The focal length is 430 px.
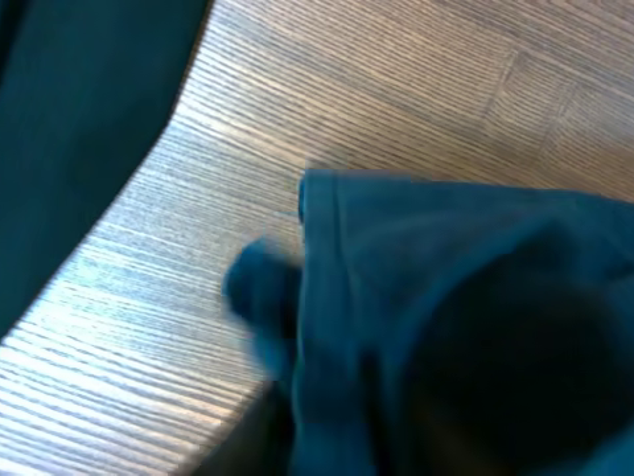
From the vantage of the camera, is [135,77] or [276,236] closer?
[135,77]

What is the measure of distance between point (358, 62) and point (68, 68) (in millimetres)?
123

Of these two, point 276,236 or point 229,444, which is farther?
point 276,236

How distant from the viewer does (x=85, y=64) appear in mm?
182

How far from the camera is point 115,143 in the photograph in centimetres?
19.6

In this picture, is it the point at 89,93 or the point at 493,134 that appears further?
the point at 493,134

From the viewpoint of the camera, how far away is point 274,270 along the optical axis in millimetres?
222

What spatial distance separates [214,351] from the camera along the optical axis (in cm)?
23.1

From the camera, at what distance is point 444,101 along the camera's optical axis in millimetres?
208

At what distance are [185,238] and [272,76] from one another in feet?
0.292

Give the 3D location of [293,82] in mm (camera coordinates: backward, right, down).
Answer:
(-202, -11, -73)

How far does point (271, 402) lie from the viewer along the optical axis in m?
0.076

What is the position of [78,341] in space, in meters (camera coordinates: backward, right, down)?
(-0.226, -0.121, 0.053)

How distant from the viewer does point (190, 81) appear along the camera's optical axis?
200 millimetres

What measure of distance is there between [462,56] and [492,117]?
33 millimetres

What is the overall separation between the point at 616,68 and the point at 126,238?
0.858ft

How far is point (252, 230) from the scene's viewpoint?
0.217m
